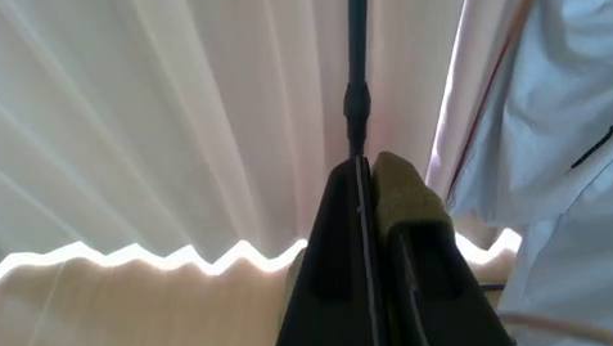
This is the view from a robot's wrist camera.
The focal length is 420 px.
pixel (45, 260) z distance from camera:
144.2 centimetres
pixel (181, 274) depth (from camera):
136.1 centimetres
estimated 3D distance, pixel (399, 37) to pixel (82, 236):
108.0 centimetres
sensor-to-pixel (100, 206) distance:
114.3 centimetres
point-to-point distance pixel (100, 206)–pixel (181, 274):
35.1 centimetres
pixel (253, 98) camera distance:
78.8 centimetres
